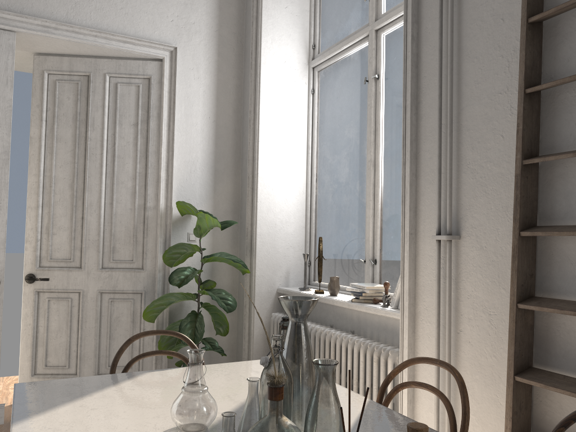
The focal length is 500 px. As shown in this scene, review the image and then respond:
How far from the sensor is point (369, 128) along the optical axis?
3.54 m

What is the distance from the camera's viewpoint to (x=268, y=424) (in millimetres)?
1041

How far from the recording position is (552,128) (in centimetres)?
180

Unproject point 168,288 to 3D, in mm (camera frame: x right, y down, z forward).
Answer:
(-973, 553, 4060)

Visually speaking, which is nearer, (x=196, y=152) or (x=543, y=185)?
(x=543, y=185)

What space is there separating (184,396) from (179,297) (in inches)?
98.0

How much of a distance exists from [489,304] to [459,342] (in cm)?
23

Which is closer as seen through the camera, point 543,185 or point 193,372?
point 193,372

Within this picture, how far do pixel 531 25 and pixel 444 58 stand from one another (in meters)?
0.51

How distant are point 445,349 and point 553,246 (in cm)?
69

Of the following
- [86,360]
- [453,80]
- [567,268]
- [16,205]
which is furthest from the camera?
[16,205]

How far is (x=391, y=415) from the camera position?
158 cm

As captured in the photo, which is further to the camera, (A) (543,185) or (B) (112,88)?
(B) (112,88)

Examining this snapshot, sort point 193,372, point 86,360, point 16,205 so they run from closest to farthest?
1. point 193,372
2. point 86,360
3. point 16,205

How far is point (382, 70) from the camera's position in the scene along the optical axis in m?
3.51

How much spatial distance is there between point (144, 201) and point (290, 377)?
10.3 ft

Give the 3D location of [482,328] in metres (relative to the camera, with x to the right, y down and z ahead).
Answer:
(0.80, 0.44, 2.04)

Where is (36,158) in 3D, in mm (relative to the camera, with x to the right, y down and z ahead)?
(-2034, -496, 4032)

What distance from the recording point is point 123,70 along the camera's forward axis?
4117mm

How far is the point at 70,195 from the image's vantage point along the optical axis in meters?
4.06

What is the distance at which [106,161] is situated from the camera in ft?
13.4

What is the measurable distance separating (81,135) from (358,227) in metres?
2.37

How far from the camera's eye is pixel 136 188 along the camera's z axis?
4.09 meters
